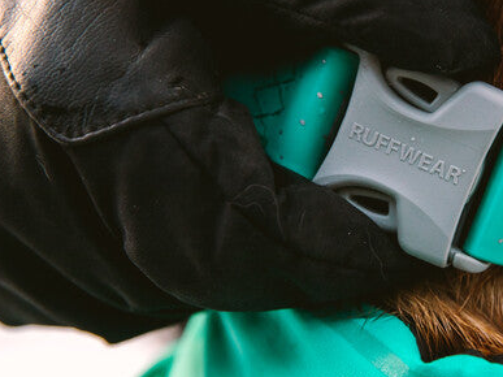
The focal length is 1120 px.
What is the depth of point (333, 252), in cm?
22.0
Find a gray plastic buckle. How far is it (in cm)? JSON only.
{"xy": [417, 155], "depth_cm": 21.9}
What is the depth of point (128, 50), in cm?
22.0
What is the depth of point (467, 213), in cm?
22.4
